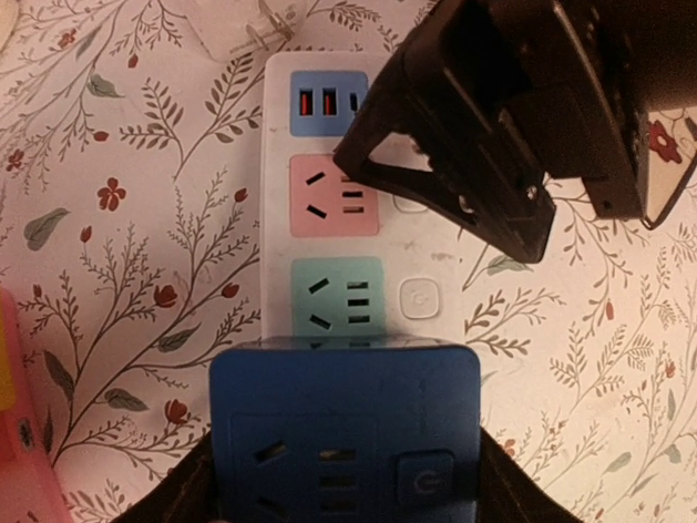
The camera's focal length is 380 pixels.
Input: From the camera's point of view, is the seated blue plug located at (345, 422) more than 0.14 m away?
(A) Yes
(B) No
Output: B
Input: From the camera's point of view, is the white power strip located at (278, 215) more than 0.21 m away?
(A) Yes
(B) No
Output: B
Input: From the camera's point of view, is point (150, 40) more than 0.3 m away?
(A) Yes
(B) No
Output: B
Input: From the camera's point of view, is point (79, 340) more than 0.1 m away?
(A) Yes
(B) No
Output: A
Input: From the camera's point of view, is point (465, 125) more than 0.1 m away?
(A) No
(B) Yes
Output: A
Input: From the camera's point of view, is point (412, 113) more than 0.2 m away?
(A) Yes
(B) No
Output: B
